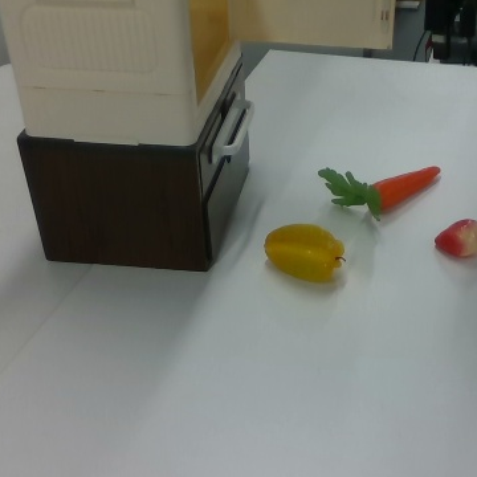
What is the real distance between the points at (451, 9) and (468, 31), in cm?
10.1
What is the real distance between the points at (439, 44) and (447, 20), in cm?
3.2
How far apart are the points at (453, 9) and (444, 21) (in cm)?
2.9
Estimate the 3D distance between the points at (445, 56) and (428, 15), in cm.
6.8
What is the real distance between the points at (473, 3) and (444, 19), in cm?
10.6
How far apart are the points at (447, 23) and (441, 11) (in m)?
0.03
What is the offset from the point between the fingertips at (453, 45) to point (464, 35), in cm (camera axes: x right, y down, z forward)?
2.2, -2.3, 2.9
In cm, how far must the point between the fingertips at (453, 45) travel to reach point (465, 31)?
4.4
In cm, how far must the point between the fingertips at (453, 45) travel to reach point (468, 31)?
4.4
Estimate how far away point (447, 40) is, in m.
1.08
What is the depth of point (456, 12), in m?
1.06
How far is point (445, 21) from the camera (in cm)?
105.1
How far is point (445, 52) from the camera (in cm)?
109.0
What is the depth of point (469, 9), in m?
1.14
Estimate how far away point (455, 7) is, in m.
1.06
